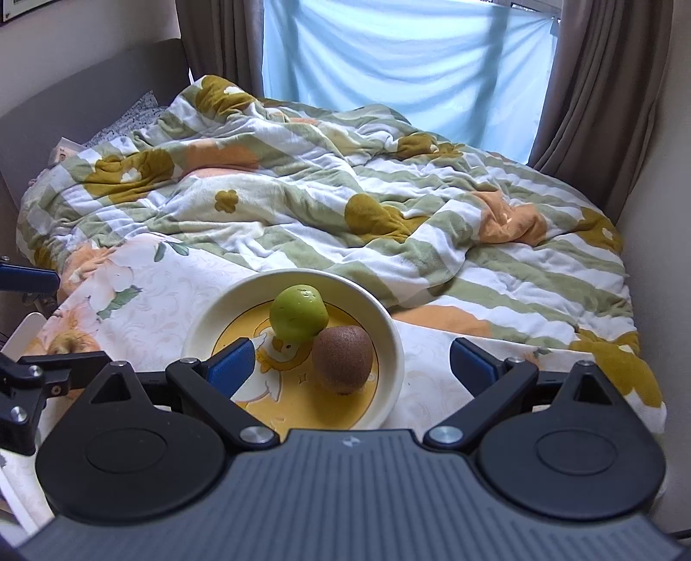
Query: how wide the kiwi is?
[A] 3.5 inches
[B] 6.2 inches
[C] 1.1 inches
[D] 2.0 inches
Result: D
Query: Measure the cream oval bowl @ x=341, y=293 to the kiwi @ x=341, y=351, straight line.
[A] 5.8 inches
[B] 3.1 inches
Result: B
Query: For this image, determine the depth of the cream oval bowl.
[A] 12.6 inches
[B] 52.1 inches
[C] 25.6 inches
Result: A
